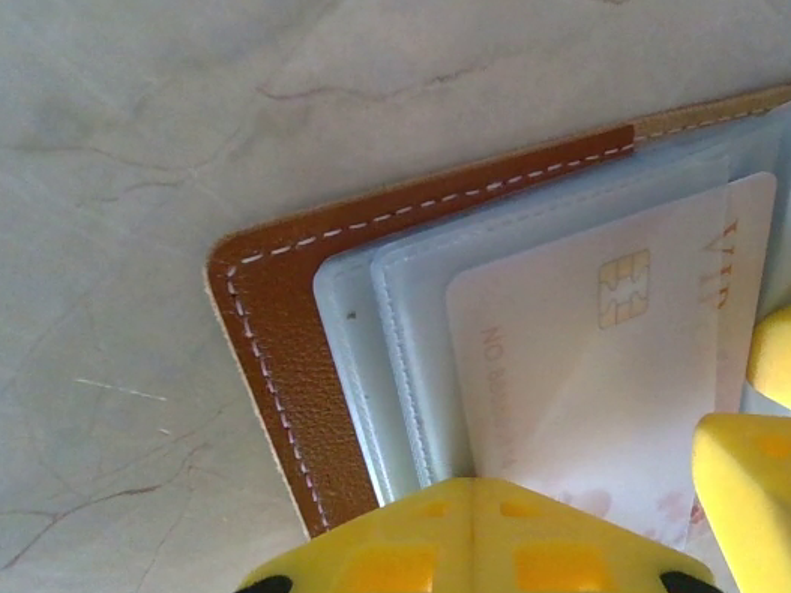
Question: Based on the hand-eye camera, up or down to aim at the card holder at (x=263, y=266)?
Answer: up

Question: Based on the hand-eye camera, up or down to aim at the pale credit card at (x=601, y=338)?
Answer: up

Question: how far left or right do the fingers have to go to be in line with the pale credit card at (x=601, y=338)
Measure in inches.
Answer: right: 0.8

Question: In which direction and by how much should the end effector translate sideways to align with the card holder at (x=263, y=266), in inches?
Answer: left: 1.0

